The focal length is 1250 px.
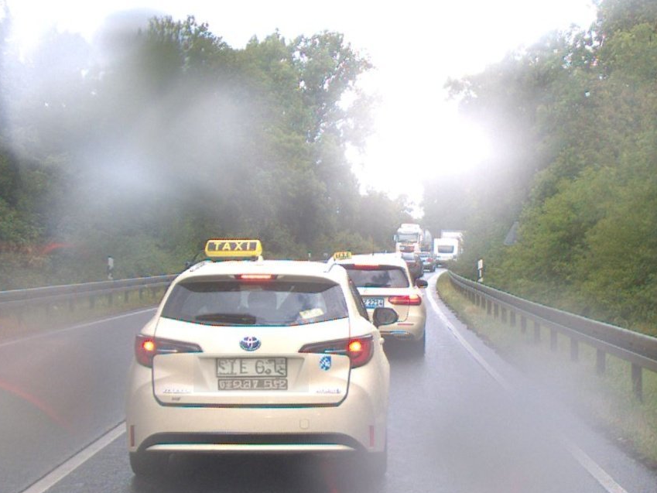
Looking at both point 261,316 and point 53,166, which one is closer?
point 261,316

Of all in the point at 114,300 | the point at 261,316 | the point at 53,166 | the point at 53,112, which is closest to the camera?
the point at 261,316

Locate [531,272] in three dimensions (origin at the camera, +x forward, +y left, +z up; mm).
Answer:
(36417, -5944, -731)

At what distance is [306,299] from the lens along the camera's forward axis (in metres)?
8.54

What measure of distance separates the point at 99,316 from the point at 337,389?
2201cm

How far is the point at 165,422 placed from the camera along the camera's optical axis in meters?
7.64

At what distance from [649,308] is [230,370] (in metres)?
18.3

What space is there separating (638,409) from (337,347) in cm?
472

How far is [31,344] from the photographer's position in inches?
829

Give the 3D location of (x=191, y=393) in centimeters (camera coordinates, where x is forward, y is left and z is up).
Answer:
(769, 83, -86)

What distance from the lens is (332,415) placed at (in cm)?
765

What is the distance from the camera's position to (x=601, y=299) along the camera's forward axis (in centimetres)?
2677

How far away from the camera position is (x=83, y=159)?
154 ft

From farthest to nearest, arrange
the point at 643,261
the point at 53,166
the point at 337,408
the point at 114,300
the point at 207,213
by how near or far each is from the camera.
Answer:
1. the point at 207,213
2. the point at 53,166
3. the point at 114,300
4. the point at 643,261
5. the point at 337,408

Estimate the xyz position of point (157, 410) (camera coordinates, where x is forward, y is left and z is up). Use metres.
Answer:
(7.67, 1.04, -0.95)

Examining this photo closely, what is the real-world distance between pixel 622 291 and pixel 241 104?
1959 inches

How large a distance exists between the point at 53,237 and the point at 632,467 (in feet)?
102

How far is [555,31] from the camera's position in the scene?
2075 inches

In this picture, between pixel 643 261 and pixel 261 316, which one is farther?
pixel 643 261

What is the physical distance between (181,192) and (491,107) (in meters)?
15.6

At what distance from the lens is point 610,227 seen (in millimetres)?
27215

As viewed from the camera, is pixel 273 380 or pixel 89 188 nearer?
pixel 273 380

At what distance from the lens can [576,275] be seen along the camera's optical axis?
3121 cm
